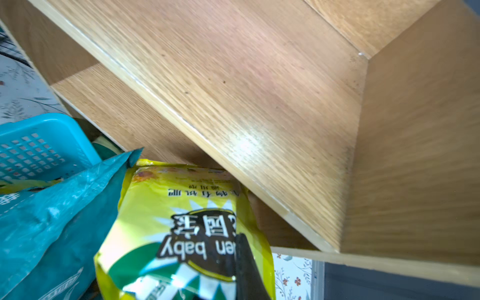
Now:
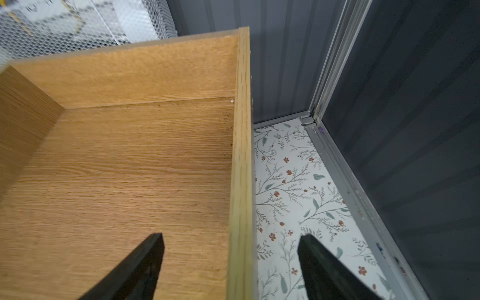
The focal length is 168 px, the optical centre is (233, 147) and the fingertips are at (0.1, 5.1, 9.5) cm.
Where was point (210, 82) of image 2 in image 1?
[364, 18]
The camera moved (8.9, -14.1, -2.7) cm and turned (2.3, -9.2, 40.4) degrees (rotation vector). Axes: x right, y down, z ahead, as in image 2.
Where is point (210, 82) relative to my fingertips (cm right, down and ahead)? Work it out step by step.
Same point in image 1: (364, 18)
Lens distortion: small
Without the rotation = (364, 18) rotated by (-2.3, 9.2, -40.4) degrees = (277, -48)
Parallax in y = -48 - 82 = -130 px
Pixels from centre = -48 - 147 = -195 px
Depth = (focal length * move down - pixels from centre * move ahead) / parallax = (168 * (-14.1) - (-195) * (-2.7)) / (-130) = (-2368.8 - 526.5) / (-130) = -2895.3 / (-130) = 22.3 cm
Right of the camera ~ -3.0 cm
Down from the camera ~ -8.0 cm
Offset = (right, down, depth) - fingertips = (-3.0, -8.0, 22.3) - (0.1, 5.1, 9.5) = (-3.1, -13.1, 12.8) cm
Between the fingers? no
